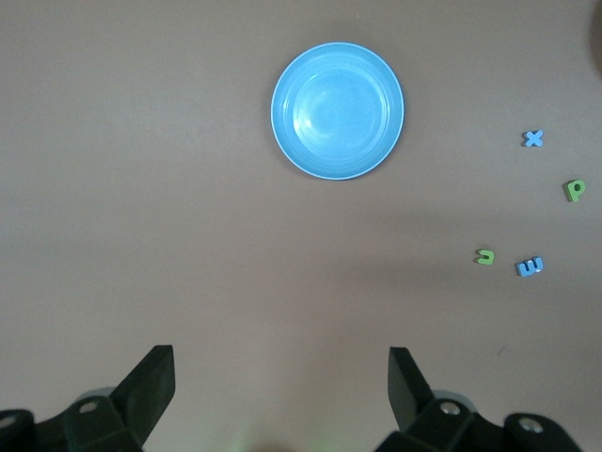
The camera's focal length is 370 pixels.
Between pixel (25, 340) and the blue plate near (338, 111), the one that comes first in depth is the blue plate near (338, 111).
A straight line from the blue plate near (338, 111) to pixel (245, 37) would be 18.0 cm long.
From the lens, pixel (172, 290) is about 63.1 cm away.
